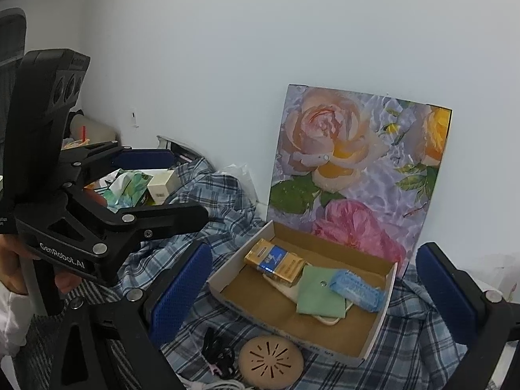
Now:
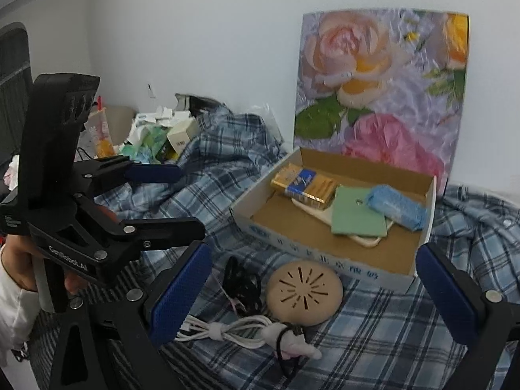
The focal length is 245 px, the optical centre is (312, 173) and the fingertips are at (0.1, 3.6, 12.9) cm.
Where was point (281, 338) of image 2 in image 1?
out of view
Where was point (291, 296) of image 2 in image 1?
[260, 365]
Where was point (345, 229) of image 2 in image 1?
[309, 309]
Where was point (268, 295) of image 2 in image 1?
[240, 363]
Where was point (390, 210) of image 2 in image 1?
[350, 295]
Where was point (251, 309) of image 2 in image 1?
[226, 373]
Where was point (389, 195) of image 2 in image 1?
[350, 283]
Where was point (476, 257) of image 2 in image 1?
[424, 338]
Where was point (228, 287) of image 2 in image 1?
[207, 354]
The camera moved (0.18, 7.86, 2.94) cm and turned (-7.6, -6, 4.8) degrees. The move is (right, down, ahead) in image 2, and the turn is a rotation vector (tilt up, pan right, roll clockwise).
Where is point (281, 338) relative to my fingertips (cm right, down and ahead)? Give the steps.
In image 1: out of view, so can't triangulate
Depth by eye ≈ 16.2 cm
Right of the camera ≈ -2.5 cm
Down from the camera ≈ 13.2 cm
Offset = (right, down, depth) − fingertips = (-2.5, 13.2, 16.2) − (0.1, 3.6, 12.9) = (-2.6, 9.6, 3.3) cm
Would the fingertips close on that exact spot? no
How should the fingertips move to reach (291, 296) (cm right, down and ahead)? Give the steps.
In image 1: (260, 365)
Lens distortion: too large to triangulate
Depth by eye ≈ 22.1 cm
Right of the camera ≈ -2.0 cm
Down from the camera ≈ 12.3 cm
Offset = (right, down, depth) − fingertips = (-2.0, 12.3, 22.1) − (0.1, 3.6, 12.9) = (-2.1, 8.7, 9.2) cm
Would the fingertips close on that exact spot? no
